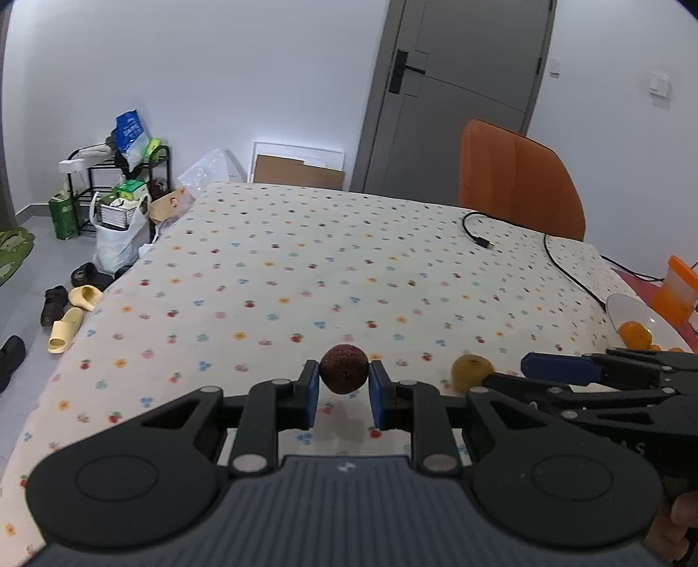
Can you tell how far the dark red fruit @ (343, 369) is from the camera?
About 14.3 centimetres
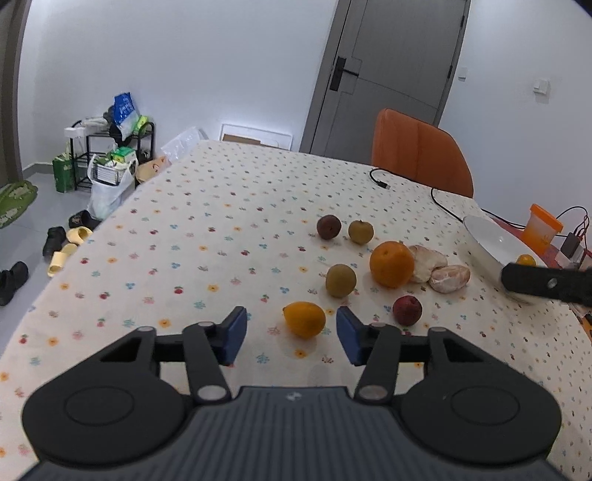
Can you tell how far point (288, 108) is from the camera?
About 159.0 centimetres
